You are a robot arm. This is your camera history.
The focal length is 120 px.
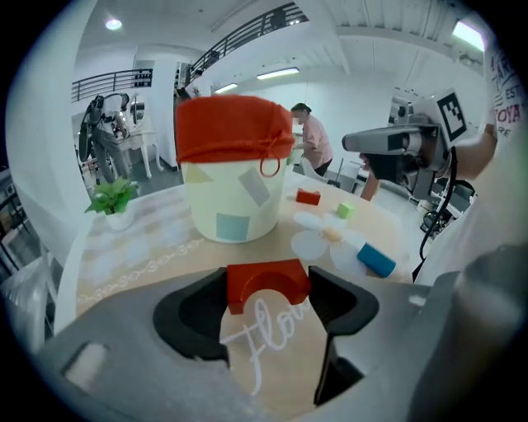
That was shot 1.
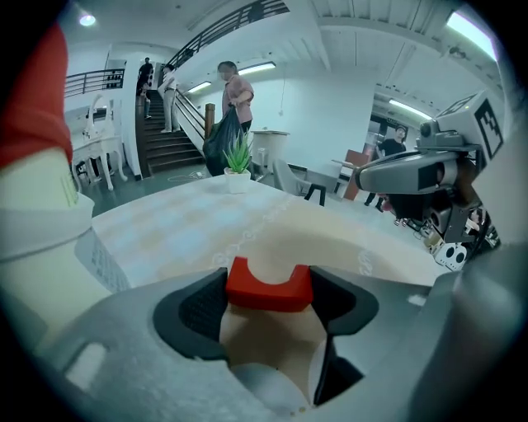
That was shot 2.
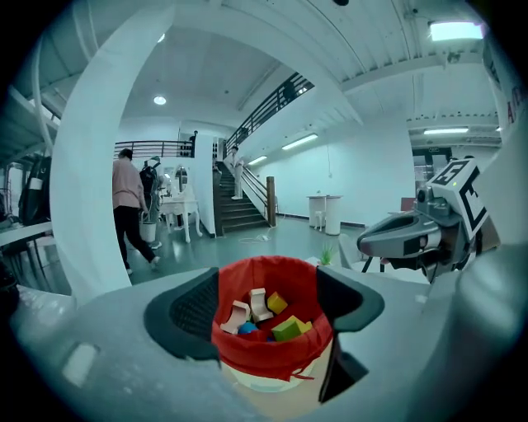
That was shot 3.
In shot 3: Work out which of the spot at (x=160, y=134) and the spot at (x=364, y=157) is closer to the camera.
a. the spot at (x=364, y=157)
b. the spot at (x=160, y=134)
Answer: a.
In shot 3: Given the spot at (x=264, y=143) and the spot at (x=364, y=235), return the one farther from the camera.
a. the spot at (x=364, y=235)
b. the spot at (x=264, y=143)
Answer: b.
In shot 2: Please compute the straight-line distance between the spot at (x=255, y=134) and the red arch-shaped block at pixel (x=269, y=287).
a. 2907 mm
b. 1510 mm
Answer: a.
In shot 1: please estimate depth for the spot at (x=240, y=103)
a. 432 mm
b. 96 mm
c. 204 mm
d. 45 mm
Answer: b.
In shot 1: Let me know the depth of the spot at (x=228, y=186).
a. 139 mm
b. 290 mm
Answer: a.
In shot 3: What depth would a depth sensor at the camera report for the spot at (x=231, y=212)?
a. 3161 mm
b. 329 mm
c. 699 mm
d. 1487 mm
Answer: a.
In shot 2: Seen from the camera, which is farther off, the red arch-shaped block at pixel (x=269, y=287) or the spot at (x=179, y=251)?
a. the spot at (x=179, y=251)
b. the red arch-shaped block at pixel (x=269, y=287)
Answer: a.
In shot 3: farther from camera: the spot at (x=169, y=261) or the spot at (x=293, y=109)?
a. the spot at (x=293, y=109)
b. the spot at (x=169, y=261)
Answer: a.
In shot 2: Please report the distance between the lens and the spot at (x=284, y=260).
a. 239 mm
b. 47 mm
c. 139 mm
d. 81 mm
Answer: c.
